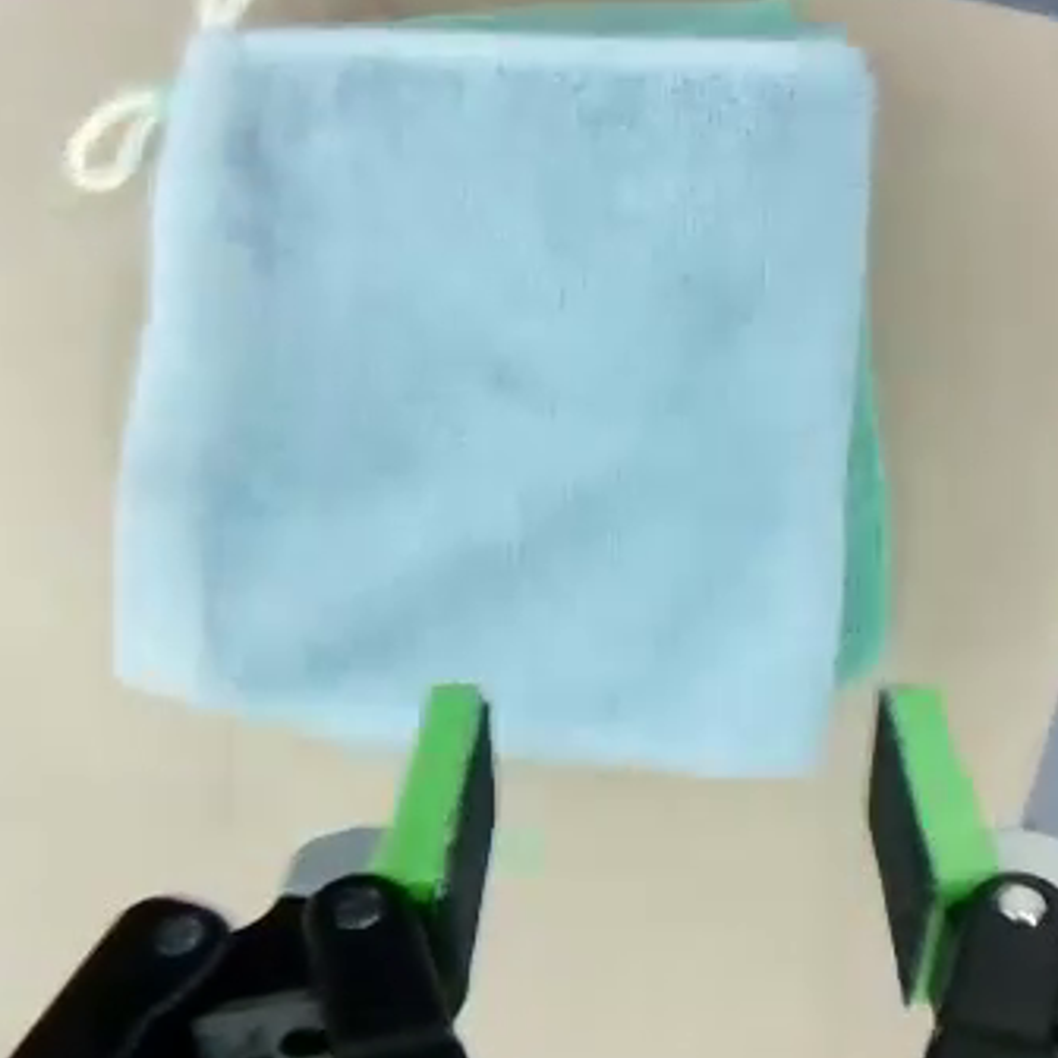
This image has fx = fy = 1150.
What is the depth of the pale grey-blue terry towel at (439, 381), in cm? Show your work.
Actual size ≈ 18.3 cm
Edge pixels: (141, 360), (850, 412)
Size in the image = sqrt((850 - 141)^2 + (412 - 360)^2) = 711 px
Distance from the camera = focal length * actual size / size in the image = 1150 * 18.3 / 711 = 29.6 cm
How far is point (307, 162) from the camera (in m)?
0.27
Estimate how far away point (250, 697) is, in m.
0.29
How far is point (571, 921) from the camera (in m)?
0.36
